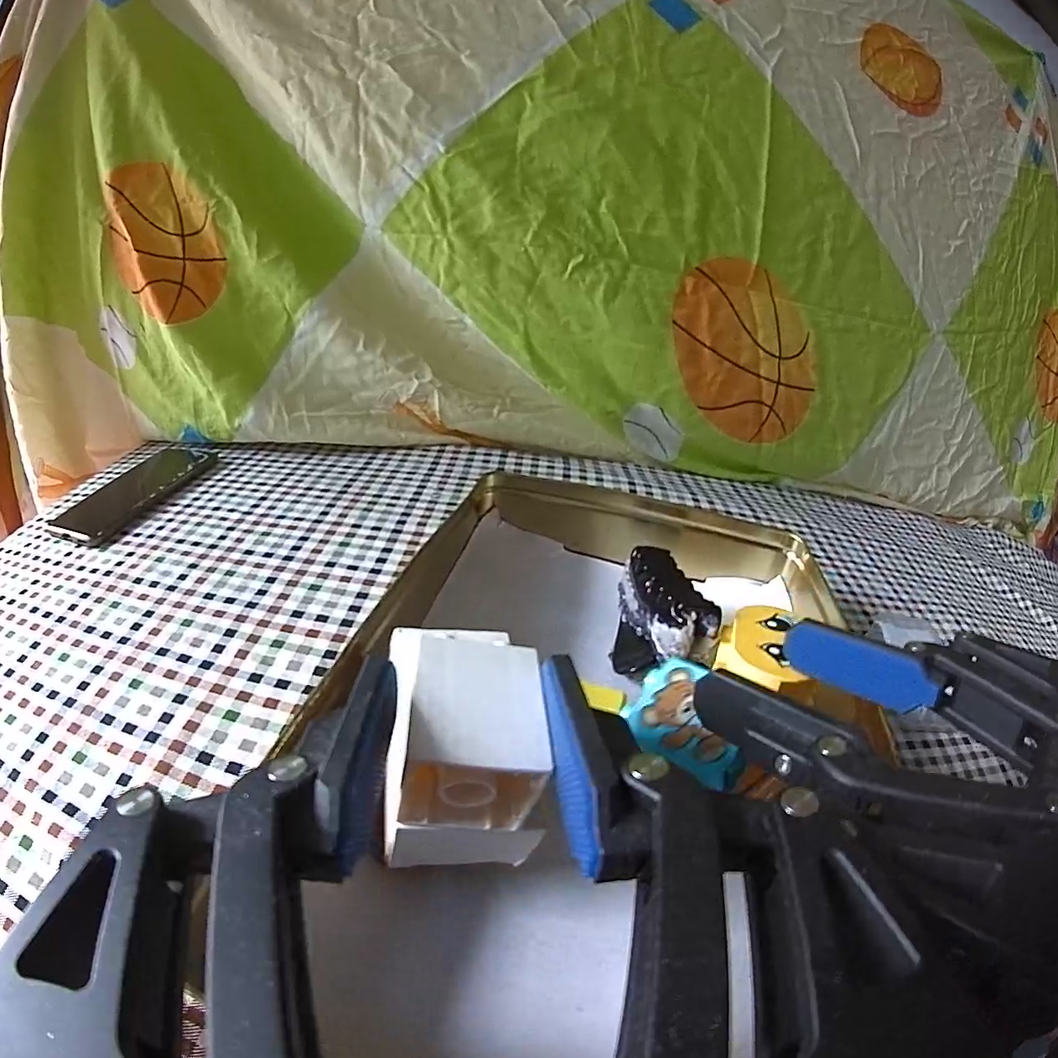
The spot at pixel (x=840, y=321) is 18.2cm above the work surface.
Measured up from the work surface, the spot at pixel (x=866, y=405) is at 11.1cm.
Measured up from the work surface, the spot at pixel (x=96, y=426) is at 2.6cm.
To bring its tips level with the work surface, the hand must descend 7.0cm.
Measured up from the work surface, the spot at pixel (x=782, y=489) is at 0.0cm.
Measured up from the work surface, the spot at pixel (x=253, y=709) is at 0.0cm.
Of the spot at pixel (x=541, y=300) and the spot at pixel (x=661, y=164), the spot at pixel (x=661, y=164) is higher.
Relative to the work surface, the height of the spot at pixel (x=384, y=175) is 24.4cm.
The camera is 16.6cm above the work surface.
